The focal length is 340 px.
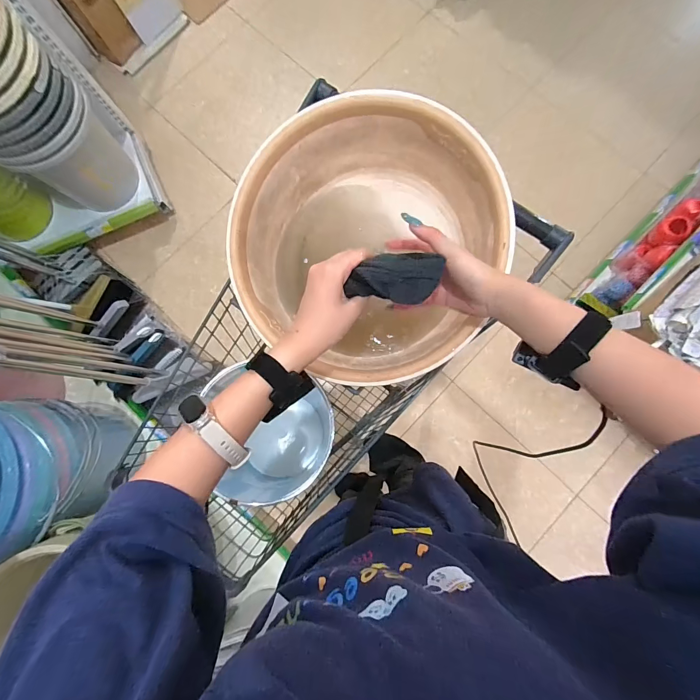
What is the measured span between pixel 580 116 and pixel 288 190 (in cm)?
142.2

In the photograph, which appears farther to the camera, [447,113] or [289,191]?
[289,191]

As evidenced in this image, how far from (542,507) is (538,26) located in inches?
76.11

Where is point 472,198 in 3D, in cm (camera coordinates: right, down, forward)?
(15.8, -19.6, 43.9)

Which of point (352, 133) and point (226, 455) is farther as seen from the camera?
point (352, 133)

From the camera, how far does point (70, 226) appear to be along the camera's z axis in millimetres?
1567

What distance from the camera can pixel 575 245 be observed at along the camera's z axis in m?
1.331

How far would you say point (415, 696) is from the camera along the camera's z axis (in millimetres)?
162

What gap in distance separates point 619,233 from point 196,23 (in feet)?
6.902

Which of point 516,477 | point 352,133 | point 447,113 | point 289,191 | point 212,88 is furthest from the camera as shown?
point 212,88

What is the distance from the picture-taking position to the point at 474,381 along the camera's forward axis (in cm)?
131.0

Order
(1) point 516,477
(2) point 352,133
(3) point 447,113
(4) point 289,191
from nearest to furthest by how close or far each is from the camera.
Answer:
(3) point 447,113, (2) point 352,133, (4) point 289,191, (1) point 516,477

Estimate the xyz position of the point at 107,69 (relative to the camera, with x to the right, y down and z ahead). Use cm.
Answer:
(-115.6, -133.6, 162.0)

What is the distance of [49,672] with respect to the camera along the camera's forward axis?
0.601 ft

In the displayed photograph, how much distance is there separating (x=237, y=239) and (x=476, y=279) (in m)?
0.309

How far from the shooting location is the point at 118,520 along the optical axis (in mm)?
246

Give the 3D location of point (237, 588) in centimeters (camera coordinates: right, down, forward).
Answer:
(-18.3, 38.7, 55.2)

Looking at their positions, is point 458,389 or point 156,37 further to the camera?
point 156,37

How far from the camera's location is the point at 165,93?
1619mm

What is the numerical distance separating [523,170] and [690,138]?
557 mm

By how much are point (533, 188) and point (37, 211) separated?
6.806ft

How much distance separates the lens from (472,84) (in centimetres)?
142.2

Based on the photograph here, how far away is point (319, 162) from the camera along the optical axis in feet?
1.619
